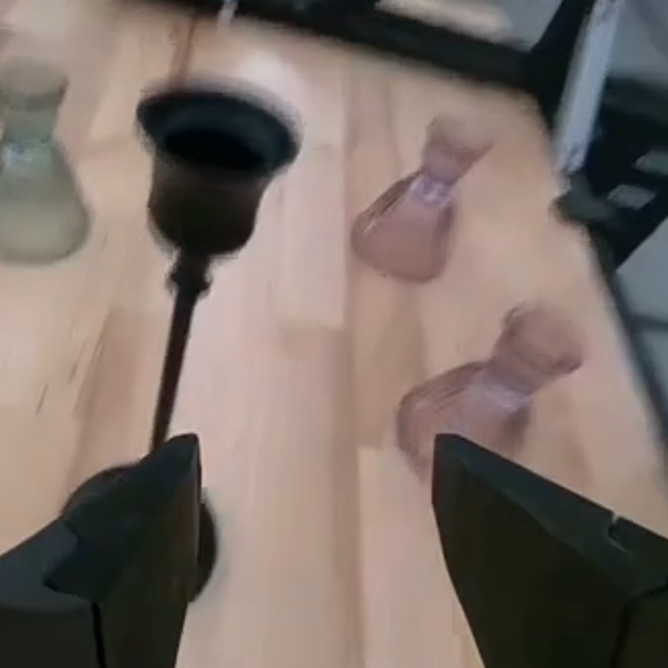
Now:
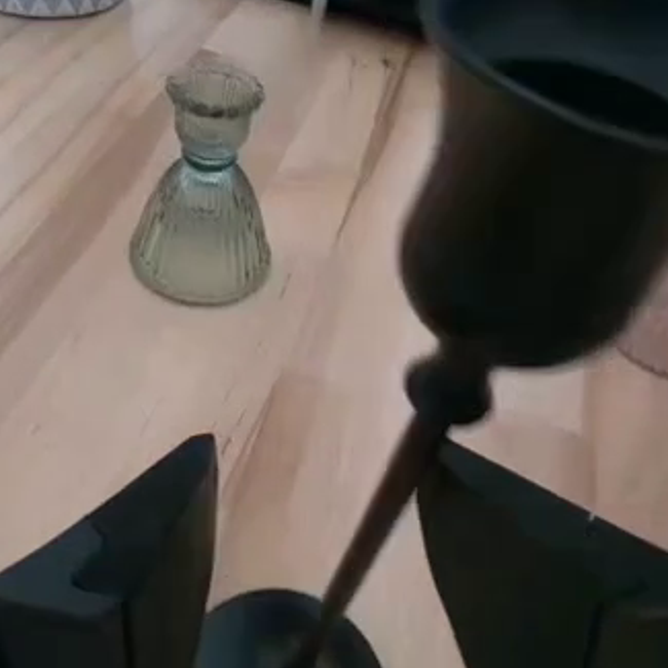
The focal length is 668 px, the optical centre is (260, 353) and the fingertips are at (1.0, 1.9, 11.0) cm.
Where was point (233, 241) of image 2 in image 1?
[55, 207]
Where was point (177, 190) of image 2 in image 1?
[2, 169]
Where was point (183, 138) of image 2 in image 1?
[3, 127]
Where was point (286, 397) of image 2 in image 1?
[117, 328]
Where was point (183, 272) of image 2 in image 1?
[16, 237]
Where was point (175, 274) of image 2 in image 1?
[9, 239]
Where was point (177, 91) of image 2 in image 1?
out of view
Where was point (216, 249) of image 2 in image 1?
[42, 215]
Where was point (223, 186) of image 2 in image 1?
[42, 161]
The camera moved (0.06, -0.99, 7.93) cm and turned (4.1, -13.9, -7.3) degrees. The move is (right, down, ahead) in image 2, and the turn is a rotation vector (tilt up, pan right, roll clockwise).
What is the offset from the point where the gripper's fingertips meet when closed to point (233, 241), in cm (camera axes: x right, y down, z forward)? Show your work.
Match in image 1: (55, 207)
Lens distortion: small
Without the rotation = (55, 207) rotated by (-4.1, 13.9, 7.3) degrees = (240, 248)
Shift in x = 240 − 233 = 7 px, too small to triangulate
Estimated depth ≈ 30.5 cm
Right of the camera = (x − centre x) × depth ÷ focal length = (233 − 260) × 30.5 ÷ 668 = -1.2 cm
Down from the camera = (y − centre y) × depth ÷ focal length = (241 − 353) × 30.5 ÷ 668 = -5.1 cm
From the fingertips = (right, down, depth) − fingertips = (-1.2, -5.1, 30.5) − (1.0, 1.9, 11.0) = (-2.2, -7.0, 19.5) cm
Would the fingertips close on that exact spot? no
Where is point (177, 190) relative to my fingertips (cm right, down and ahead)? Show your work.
Match in image 1: (2, 169)
Lens distortion: small, but the shift is too small to rely on once the turn is undone
Estimated depth ≈ 29.4 cm
Right of the camera = (x − centre x) × depth ÷ focal length = (177 − 260) × 29.4 ÷ 668 = -3.7 cm
Down from the camera = (y − centre y) × depth ÷ focal length = (190 − 353) × 29.4 ÷ 668 = -7.2 cm
From the fingertips = (right, down, depth) − fingertips = (-3.7, -7.2, 29.4) − (1.0, 1.9, 11.0) = (-4.7, -9.1, 18.4) cm
Would the fingertips close on that exact spot? no
